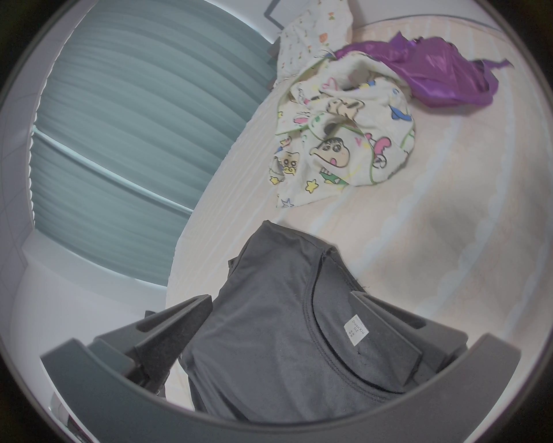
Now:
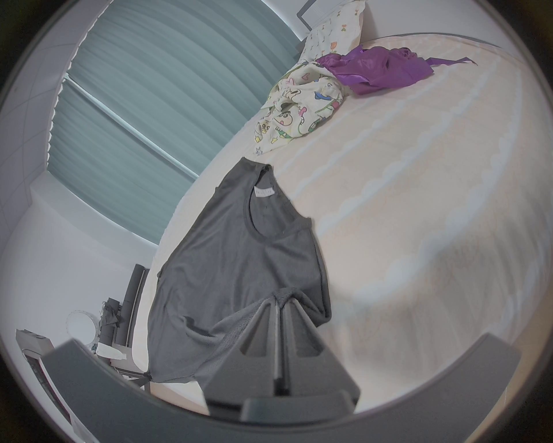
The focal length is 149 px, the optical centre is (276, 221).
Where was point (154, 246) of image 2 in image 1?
[162, 288]
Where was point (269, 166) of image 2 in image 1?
[332, 249]
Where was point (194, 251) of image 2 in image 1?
[228, 357]
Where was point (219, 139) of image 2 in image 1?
[205, 167]
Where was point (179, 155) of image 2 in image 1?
[167, 191]
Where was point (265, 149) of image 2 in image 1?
[299, 201]
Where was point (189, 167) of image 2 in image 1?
[180, 203]
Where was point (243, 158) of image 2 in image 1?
[267, 223]
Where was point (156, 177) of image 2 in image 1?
[147, 219]
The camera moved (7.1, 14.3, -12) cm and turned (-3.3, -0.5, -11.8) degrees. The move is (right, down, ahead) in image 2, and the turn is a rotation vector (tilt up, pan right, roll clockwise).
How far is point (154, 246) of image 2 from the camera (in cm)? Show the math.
In image 1: (162, 288)
Lens distortion: too large to triangulate
Estimated depth ≈ 210.5 cm
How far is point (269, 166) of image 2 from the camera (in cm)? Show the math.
In image 1: (332, 249)
Lens distortion: small
Corrected for the turn = (332, 249) rotated by (3.3, 0.5, 11.8) degrees = (327, 251)
Disparity in y = 251 - 166 = 85 px
Pixels from centre = 251 - 221 = 30 px
Depth = (focal length · move down - pixels from centre · move ahead) / disparity = (149 · 14.3 - 30 · (-12)) / 85 = (2130.7 - (-360)) / 85 = 2490.7 / 85 = 29.3 cm
